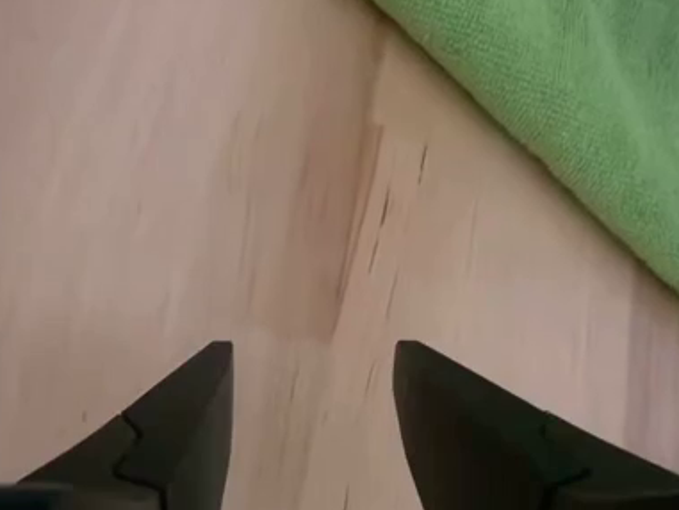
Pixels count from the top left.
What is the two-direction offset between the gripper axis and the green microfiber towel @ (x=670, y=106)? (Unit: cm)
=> right by 13.8 cm; up by 3.6 cm
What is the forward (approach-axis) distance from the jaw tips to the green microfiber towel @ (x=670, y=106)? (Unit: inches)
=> 4.9 in
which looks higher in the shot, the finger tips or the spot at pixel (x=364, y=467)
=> the finger tips
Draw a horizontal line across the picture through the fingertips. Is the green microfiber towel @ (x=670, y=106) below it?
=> no
